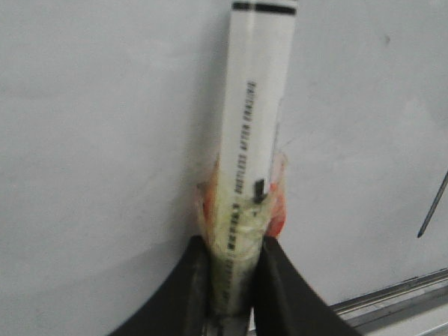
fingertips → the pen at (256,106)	0.054 metres
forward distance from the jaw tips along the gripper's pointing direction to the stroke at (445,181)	0.064 metres
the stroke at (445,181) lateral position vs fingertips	0.102 metres right
